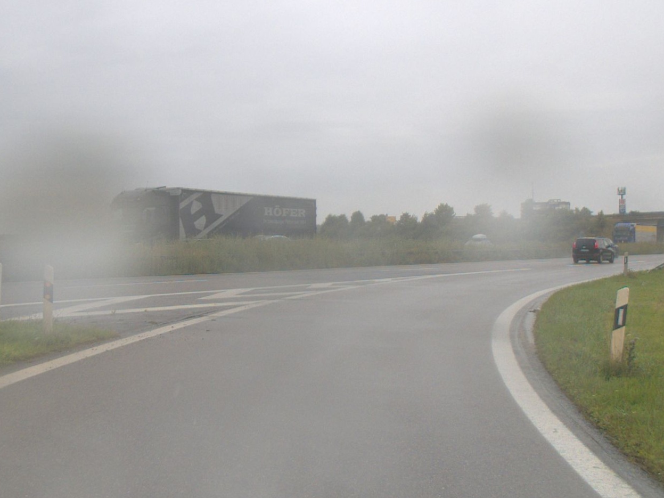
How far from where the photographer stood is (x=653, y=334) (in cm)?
1412

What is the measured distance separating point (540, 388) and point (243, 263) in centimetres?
2848

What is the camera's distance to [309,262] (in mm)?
41602

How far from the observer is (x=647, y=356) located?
1103 cm

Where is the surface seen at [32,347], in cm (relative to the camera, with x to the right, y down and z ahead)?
(-359, 113, 1013)

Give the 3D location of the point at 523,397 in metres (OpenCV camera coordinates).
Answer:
(1.87, 1.38, 8.59)

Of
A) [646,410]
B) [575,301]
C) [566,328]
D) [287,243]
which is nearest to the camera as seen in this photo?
[646,410]

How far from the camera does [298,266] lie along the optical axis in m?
40.3

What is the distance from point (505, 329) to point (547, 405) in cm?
636

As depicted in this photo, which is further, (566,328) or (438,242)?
(438,242)

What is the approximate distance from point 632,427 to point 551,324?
6.55m

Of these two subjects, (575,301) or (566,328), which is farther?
(575,301)

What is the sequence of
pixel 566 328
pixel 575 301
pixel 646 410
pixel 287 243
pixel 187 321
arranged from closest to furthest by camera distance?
pixel 646 410, pixel 566 328, pixel 187 321, pixel 575 301, pixel 287 243

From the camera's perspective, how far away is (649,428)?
23.4ft

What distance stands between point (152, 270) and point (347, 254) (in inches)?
560

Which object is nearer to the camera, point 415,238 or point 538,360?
point 538,360

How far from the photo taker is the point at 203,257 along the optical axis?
35.1 meters

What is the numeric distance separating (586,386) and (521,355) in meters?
2.41

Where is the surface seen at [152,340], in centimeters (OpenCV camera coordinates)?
(-249, 121, 1181)

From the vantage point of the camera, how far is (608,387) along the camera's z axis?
8832 mm

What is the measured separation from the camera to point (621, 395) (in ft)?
27.5

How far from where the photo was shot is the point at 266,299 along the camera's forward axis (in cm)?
1973

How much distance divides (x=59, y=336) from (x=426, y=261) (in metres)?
42.2
